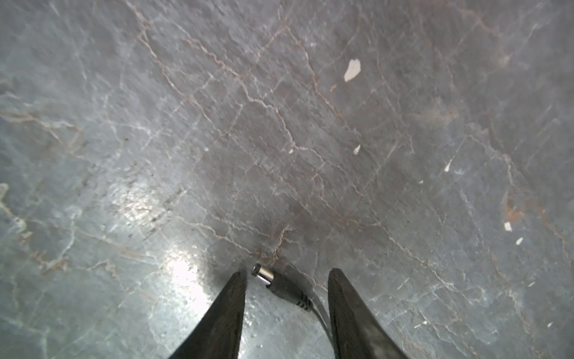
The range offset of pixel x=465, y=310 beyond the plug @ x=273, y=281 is 1 inch.
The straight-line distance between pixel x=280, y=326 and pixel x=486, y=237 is 5 inches.
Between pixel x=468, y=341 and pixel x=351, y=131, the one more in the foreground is pixel x=351, y=131.
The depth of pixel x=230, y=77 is 3 inches.
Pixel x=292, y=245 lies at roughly 4 inches from the camera.
